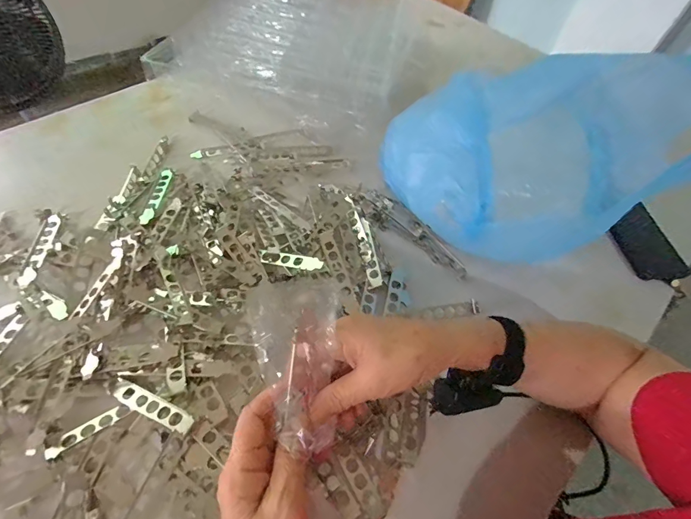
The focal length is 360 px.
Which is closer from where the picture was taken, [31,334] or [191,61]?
[31,334]

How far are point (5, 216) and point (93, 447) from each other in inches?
14.40

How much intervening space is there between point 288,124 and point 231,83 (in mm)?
126

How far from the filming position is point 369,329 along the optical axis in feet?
0.96

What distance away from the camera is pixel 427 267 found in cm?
51.2

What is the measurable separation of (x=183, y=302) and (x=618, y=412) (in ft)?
1.54

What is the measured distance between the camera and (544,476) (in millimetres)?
370

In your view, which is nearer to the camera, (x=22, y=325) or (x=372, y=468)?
(x=372, y=468)

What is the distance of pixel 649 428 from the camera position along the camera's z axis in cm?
31.4

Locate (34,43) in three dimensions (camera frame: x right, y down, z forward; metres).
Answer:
(-0.735, -0.511, 0.842)

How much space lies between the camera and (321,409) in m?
0.30

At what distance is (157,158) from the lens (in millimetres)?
580

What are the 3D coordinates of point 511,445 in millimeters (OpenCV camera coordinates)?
(177, 199, 381)

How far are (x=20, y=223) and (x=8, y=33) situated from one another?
652mm

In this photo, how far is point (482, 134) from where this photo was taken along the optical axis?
0.45m

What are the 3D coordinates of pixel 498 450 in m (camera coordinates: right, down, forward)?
(0.163, 0.204, 0.380)

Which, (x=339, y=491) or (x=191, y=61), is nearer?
(x=339, y=491)

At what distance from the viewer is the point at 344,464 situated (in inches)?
13.96

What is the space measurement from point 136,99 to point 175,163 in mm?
236

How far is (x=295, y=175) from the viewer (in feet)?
1.92

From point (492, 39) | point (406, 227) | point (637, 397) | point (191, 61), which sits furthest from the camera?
point (492, 39)

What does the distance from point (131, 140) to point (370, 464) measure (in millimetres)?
664

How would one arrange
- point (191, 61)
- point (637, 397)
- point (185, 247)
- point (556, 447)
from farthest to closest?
point (191, 61), point (185, 247), point (556, 447), point (637, 397)
